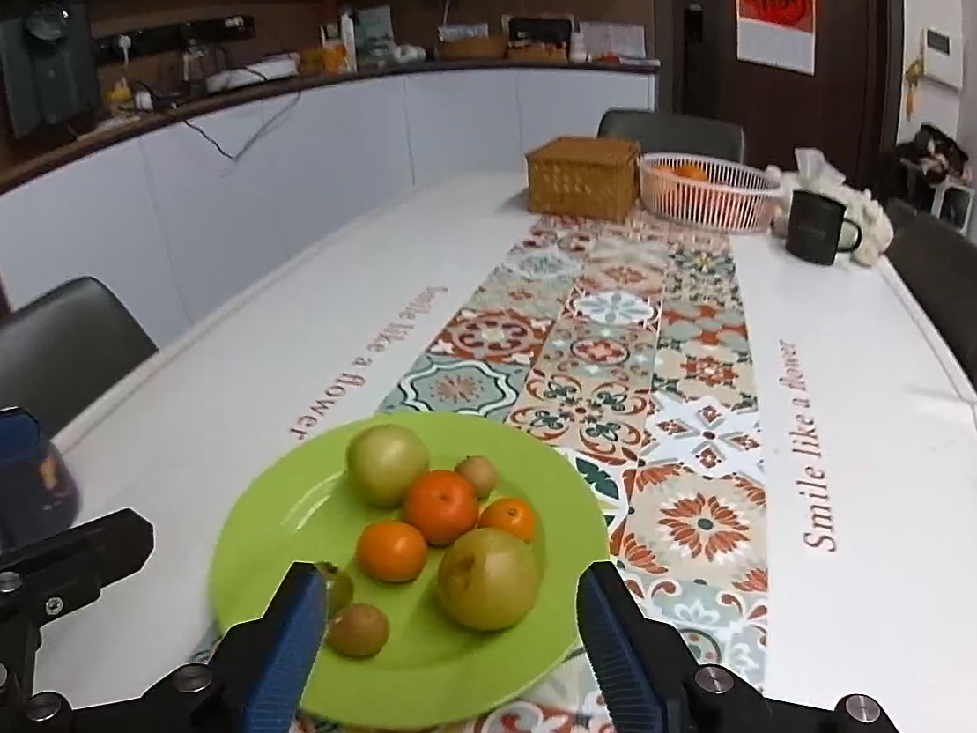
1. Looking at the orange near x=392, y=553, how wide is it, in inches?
1.4
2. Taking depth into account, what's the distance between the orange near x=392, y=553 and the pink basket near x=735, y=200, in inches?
28.6
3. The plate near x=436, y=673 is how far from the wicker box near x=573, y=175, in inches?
28.6
